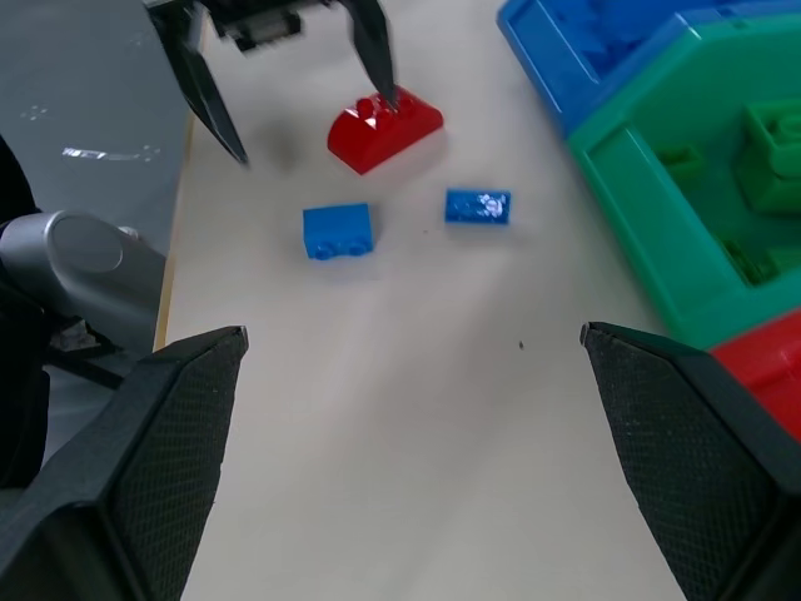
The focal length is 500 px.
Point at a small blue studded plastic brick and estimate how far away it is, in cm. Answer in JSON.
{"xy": [466, 205], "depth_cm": 23.9}
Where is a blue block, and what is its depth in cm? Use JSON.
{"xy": [338, 231], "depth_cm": 22.7}
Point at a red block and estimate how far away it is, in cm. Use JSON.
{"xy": [371, 132], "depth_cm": 25.7}
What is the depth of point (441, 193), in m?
0.257
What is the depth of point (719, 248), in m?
0.175
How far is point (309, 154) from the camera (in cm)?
27.6
